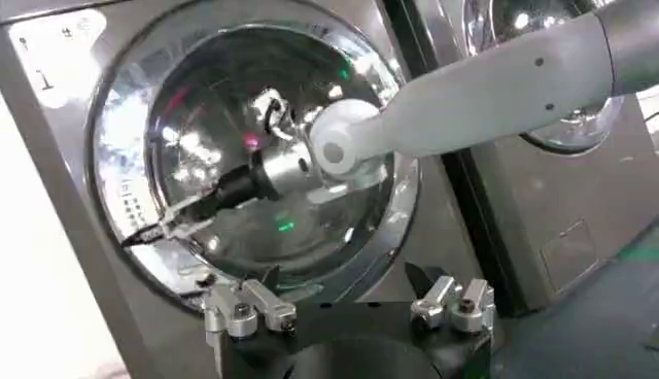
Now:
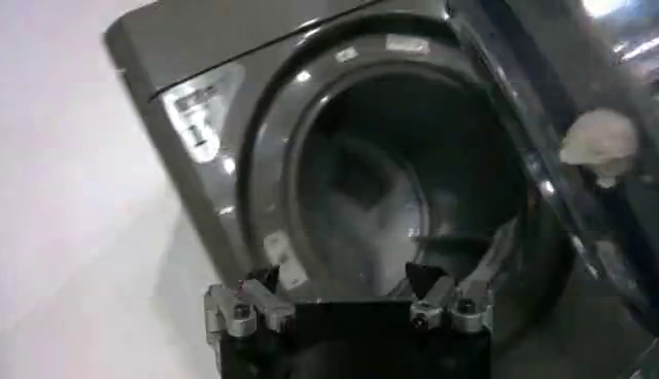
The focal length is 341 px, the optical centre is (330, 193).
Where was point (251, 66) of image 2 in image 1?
[112, 18]
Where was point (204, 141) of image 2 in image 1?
[53, 86]
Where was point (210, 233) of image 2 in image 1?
[53, 178]
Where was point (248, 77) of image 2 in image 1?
[108, 29]
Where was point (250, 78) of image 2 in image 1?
[110, 30]
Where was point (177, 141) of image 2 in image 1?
[24, 81]
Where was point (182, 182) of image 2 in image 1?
[26, 125]
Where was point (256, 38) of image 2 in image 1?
out of view
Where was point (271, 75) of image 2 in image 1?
[136, 31]
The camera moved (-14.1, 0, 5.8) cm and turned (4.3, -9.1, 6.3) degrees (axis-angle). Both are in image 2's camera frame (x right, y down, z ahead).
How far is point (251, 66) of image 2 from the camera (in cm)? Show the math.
Same point in image 1: (112, 18)
Lens distortion: small
With the camera's turn undone = (112, 18) rotated by (-4.3, 9.1, -6.3) degrees = (173, 81)
Disparity in x = 173 - 251 = -78 px
Pixels from centre = 173 - 330 = -157 px
Depth = (focal length * move right - pixels from centre * move ahead) / disparity = (341 * (-14.1) - (-157) * 5.8) / (-78) = (-4808.1 - (-910.6)) / (-78) = -3897.5 / (-78) = 50.0 cm
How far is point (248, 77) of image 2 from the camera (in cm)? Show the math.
Same point in image 1: (108, 29)
Lens distortion: small
With the camera's turn undone = (108, 29) rotated by (-4.3, 9.1, -6.3) degrees = (170, 91)
Disparity in x = 170 - 248 = -78 px
Pixels from centre = 170 - 330 = -160 px
Depth = (focal length * move right - pixels from centre * move ahead) / disparity = (341 * (-14.1) - (-160) * 5.8) / (-78) = (-4808.1 - (-928)) / (-78) = -3880.1 / (-78) = 49.7 cm
